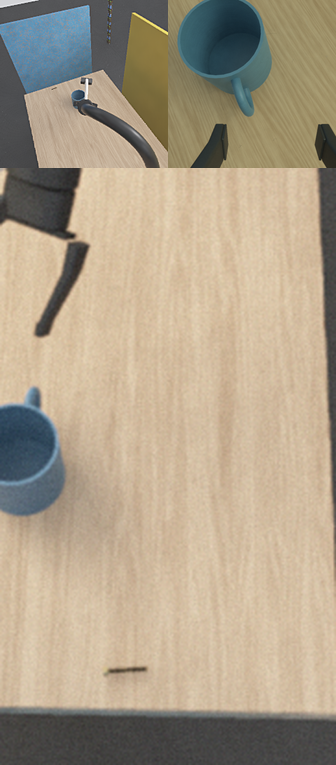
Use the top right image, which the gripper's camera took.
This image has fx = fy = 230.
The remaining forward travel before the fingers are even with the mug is 7.1 in.
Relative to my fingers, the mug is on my left.
